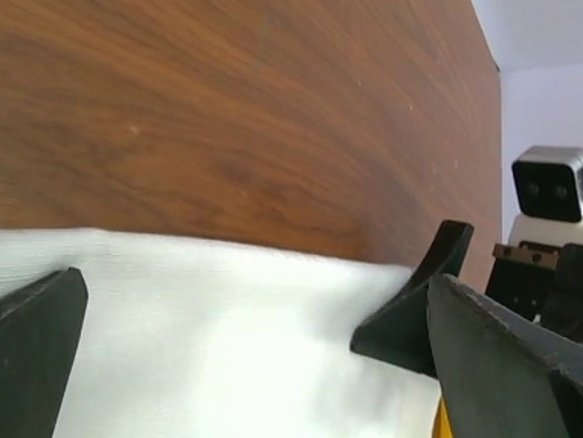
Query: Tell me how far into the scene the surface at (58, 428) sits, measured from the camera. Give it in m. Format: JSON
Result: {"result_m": 0.149}
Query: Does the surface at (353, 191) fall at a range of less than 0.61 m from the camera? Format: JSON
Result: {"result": true}
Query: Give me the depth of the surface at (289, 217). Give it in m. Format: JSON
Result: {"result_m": 0.266}
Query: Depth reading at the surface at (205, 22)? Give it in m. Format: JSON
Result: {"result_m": 0.209}
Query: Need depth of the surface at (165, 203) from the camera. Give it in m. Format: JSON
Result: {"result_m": 0.190}
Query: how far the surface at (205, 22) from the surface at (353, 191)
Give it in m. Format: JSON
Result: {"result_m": 0.155}
